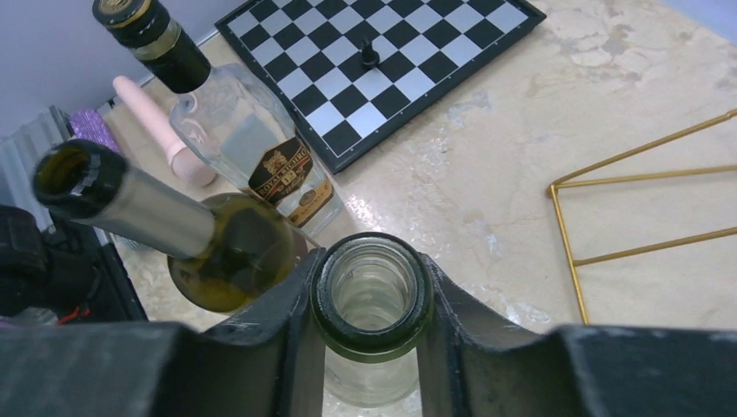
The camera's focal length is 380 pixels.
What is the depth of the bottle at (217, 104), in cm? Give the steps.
True size ≈ 6.2 cm
Edges: (184, 142), (248, 71)
Apparent size = √((248 − 184)² + (142 − 71)²) = 96 px
Distance from the camera = focal length × true size ÷ apparent size = 380 × 6.2 ÷ 96 = 24.5 cm
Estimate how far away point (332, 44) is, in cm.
48.1
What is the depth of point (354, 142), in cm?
42.7
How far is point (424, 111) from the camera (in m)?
0.449
